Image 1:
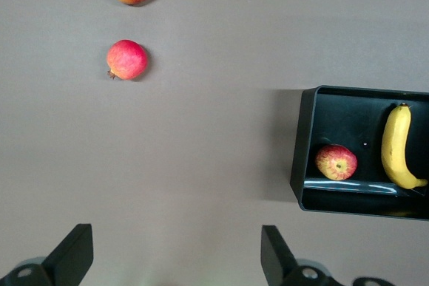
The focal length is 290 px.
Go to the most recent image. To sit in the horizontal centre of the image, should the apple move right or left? left
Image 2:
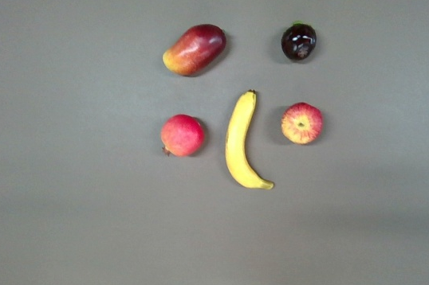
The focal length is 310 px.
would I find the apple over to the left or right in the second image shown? right
